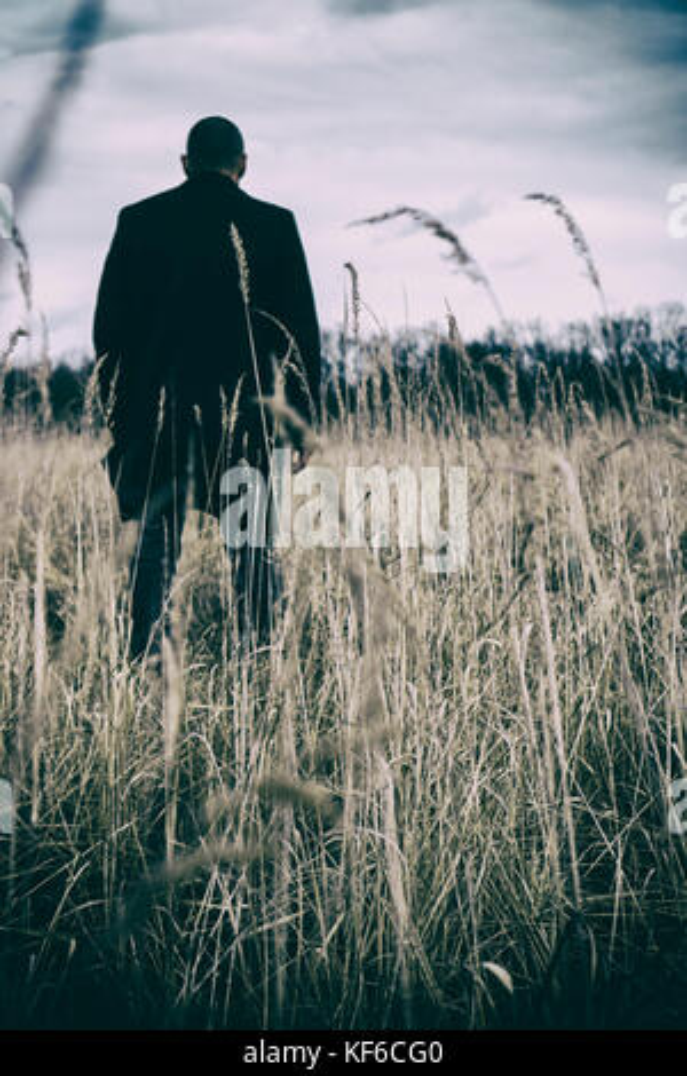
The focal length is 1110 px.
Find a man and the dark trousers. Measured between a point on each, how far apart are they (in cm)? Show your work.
Man: pixel (200, 360), depth ~ 316.9 cm
Dark trousers: pixel (161, 578), depth ~ 315.0 cm
Difference across the image ~ 62.9 cm
Depth difference = 316.9 - 315.0 = 1.9 cm
Straight-line distance = sqrt(difference across the image**2 + depth difference**2) = sqrt(62.9**2 + 1.9**2) = 62.9 cm
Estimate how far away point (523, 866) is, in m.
2.131
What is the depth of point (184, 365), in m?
3.163
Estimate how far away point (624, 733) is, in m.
2.616
